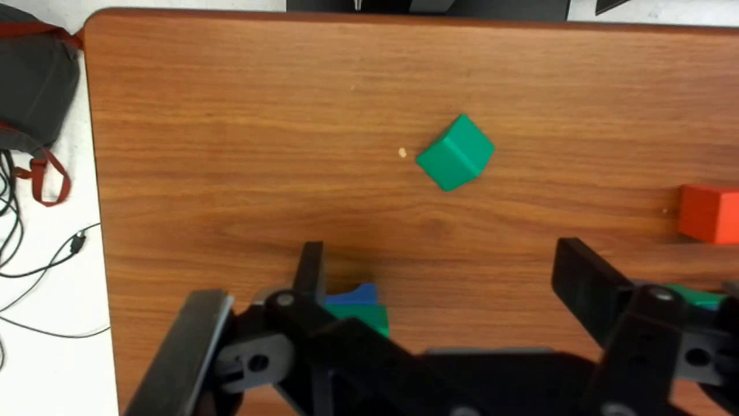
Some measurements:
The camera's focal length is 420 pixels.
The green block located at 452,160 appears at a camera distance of 23.8 centimetres.
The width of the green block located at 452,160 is 3.9 centimetres.
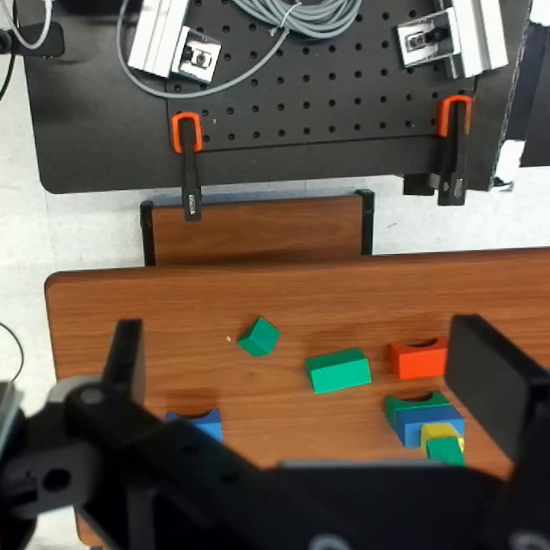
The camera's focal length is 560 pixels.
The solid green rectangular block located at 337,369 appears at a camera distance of 59.2 centimetres.
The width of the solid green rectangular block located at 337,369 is 3.8 centimetres.
